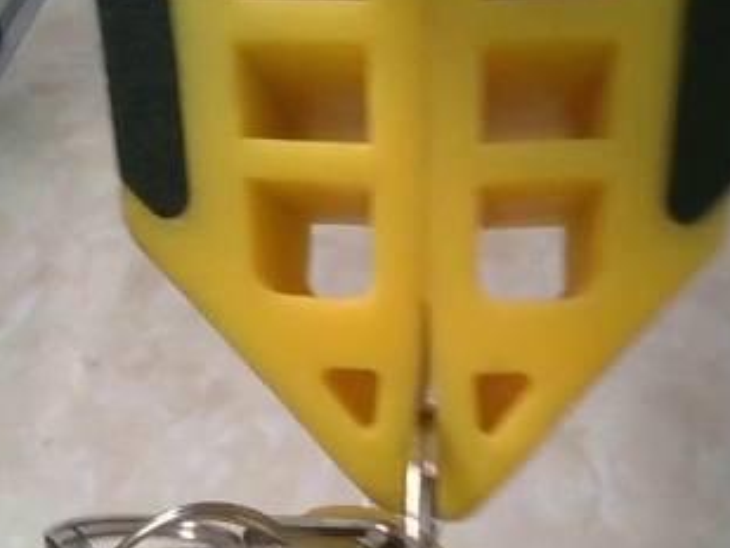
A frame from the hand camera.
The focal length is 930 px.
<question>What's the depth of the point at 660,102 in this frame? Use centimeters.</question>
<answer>7.1 cm</answer>
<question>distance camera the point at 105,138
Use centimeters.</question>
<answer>43.6 cm</answer>
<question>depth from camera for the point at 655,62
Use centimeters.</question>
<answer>7.0 cm</answer>
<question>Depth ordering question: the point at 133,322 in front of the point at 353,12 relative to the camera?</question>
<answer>no</answer>
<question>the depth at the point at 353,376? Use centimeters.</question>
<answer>8.4 cm</answer>
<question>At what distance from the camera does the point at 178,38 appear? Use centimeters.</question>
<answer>7.3 cm</answer>
